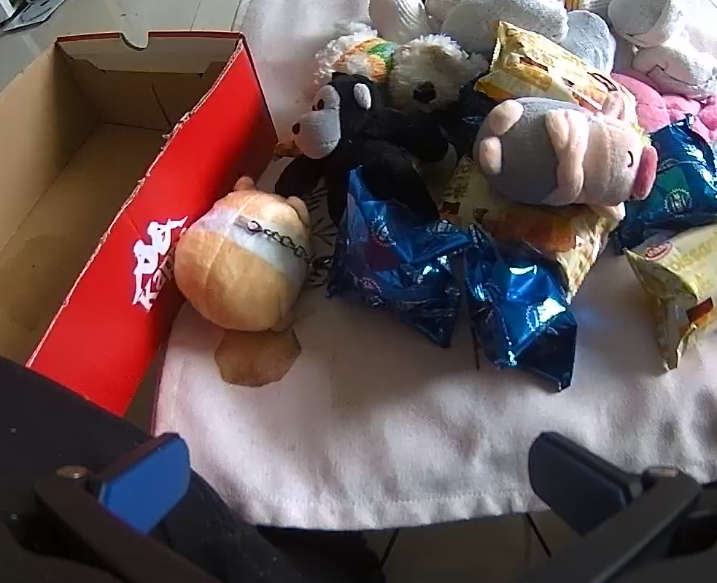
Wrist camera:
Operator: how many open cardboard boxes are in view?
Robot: There is one open cardboard box.
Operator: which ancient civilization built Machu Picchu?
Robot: The Inca
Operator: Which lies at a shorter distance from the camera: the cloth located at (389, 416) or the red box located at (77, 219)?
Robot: The cloth
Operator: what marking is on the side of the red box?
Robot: It has a white Kappa logo with the brand name under it.
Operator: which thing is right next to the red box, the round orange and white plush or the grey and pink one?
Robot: The round orange and white plush is right next to the red box.
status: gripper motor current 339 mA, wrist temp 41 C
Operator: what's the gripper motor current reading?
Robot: 339 mA
